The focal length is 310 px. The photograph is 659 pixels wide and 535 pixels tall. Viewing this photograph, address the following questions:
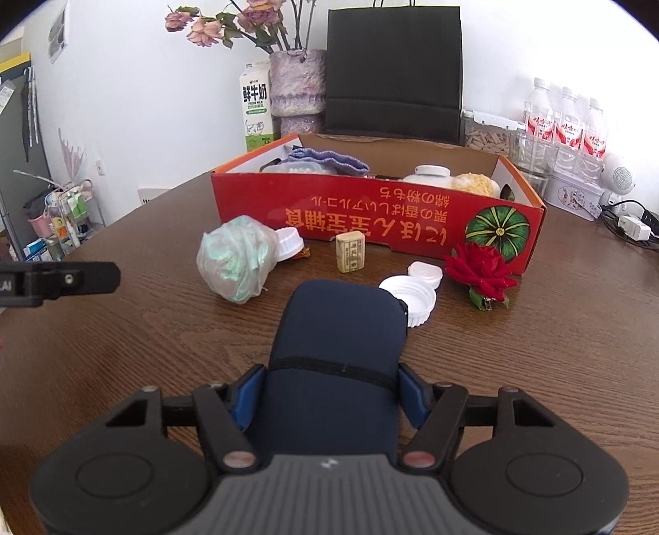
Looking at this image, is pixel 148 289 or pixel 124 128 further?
pixel 124 128

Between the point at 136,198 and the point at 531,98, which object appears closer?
the point at 531,98

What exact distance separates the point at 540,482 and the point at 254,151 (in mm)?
415

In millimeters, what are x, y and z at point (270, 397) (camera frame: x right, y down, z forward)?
(-25, 41, 120)

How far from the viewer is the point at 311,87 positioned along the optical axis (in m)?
0.511

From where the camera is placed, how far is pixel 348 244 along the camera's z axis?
0.808 feet

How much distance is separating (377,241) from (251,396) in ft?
0.691

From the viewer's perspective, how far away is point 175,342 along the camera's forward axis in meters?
0.203

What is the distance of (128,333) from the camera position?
0.210 meters

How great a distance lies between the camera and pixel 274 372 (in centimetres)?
12.6

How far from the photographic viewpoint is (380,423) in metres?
0.114

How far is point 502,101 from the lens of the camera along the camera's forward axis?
0.451 meters

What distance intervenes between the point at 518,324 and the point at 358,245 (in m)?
0.146

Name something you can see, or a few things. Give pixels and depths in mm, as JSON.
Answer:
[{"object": "navy zip pouch", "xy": [337, 329], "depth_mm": 136}, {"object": "red cardboard box", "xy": [370, 214], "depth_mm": 267}, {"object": "red rose", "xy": [480, 268], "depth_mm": 212}, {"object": "bundled plastic bag", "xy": [234, 259], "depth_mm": 213}, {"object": "mahjong tile", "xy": [350, 251], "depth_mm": 251}]

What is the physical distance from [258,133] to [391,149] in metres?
0.369

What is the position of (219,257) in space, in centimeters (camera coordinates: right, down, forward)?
(-8.1, -2.9, 21.1)

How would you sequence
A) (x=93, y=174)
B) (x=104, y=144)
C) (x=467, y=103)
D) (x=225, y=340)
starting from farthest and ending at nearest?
(x=93, y=174), (x=104, y=144), (x=467, y=103), (x=225, y=340)

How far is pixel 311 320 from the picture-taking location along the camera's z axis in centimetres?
13.9
